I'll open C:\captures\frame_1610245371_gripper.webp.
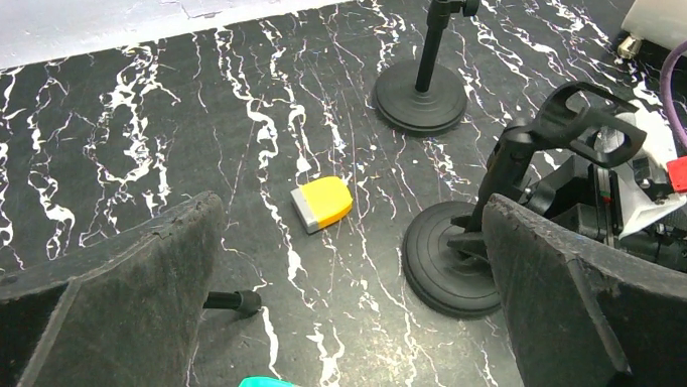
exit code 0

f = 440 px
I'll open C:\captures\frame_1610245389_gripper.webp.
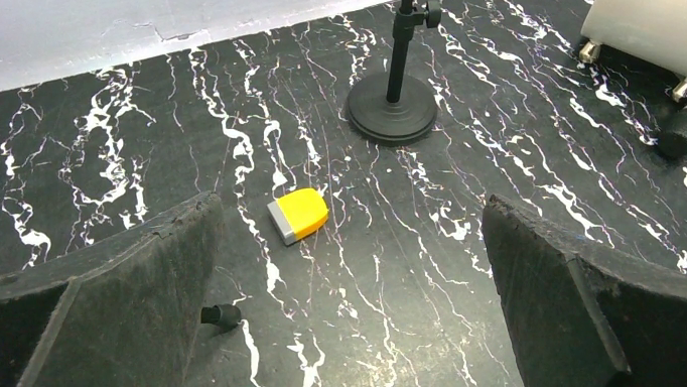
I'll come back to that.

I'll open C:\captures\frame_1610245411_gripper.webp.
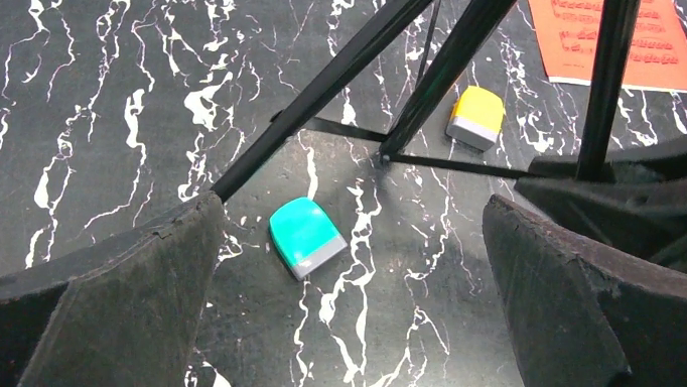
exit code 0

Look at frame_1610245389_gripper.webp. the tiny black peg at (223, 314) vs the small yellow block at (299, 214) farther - The small yellow block.
